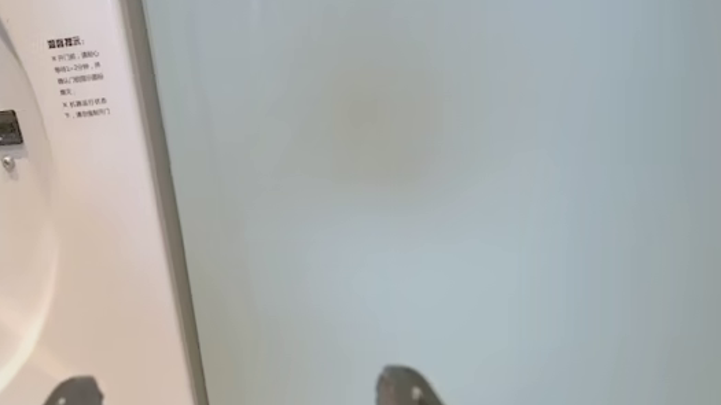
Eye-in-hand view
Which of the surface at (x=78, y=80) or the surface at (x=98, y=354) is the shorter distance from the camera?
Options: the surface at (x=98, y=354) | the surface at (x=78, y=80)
the surface at (x=78, y=80)
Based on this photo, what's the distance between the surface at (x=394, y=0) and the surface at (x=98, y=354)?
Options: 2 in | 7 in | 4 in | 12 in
12 in
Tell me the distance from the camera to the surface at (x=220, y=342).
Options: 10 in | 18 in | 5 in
18 in
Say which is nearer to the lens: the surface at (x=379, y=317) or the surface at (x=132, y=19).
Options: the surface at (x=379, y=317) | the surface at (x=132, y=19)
the surface at (x=132, y=19)
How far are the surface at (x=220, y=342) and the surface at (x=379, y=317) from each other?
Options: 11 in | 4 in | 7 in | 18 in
4 in
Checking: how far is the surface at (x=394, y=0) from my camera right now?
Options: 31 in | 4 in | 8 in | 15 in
15 in
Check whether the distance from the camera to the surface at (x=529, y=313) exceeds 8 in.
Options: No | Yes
Yes
